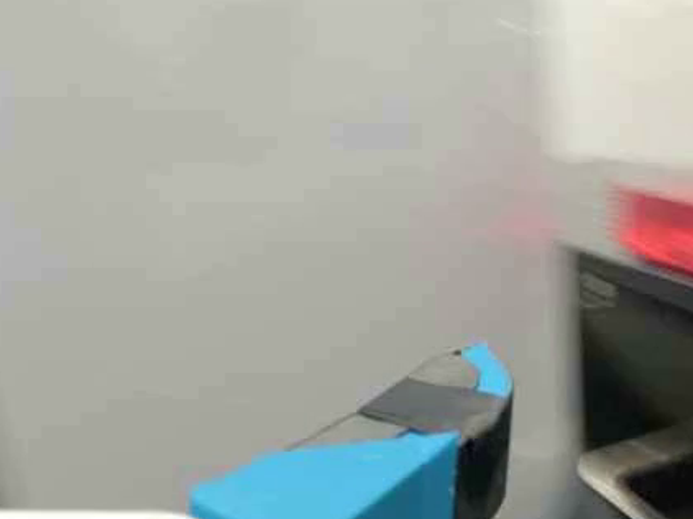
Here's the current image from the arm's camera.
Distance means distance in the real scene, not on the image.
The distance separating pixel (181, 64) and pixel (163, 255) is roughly 2 in.
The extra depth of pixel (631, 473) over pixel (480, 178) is 2 in.
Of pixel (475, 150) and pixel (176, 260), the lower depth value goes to pixel (176, 260).
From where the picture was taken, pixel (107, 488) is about 8 in away.
